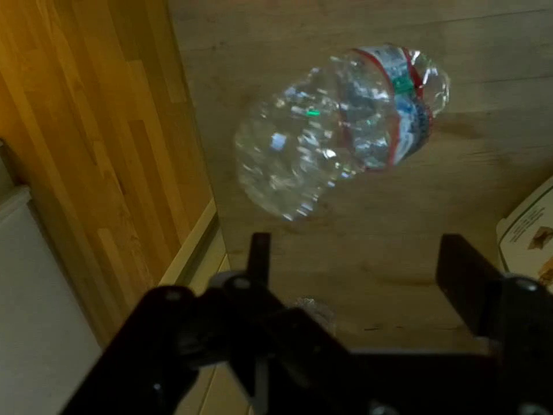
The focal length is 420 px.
Looking through the camera, point (428, 156) is about 36 cm away.
In this image, the depth of point (0, 103) is roughly 144 cm.
The vector from point (152, 244) to point (112, 114) has a length of 52 cm.
